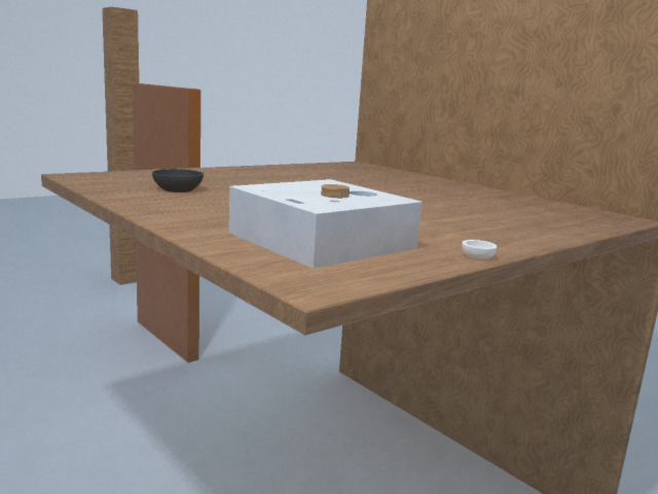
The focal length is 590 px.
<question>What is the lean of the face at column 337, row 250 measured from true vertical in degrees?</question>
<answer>Around 0°</answer>
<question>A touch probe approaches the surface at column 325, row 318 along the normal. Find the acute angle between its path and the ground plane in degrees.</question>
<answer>Around 0°</answer>
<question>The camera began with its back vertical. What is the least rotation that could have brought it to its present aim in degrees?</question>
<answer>Around 15°</answer>
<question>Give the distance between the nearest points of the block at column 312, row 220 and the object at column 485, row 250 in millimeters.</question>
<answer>Around 69 mm</answer>
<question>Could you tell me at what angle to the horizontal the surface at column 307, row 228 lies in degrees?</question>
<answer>Around 90°</answer>
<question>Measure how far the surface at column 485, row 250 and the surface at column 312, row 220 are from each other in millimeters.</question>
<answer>Around 277 mm</answer>
